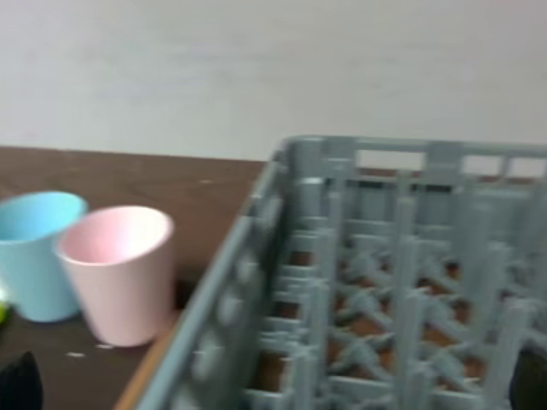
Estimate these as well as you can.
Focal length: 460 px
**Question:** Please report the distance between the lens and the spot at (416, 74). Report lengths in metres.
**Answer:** 0.549

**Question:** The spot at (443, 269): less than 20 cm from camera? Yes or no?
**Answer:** No.

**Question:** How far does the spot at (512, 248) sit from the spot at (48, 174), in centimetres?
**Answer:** 56.9

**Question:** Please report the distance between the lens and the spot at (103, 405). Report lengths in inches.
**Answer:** 11.3

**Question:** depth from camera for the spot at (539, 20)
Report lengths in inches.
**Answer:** 19.6

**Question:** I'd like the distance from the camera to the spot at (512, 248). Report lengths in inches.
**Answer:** 16.0

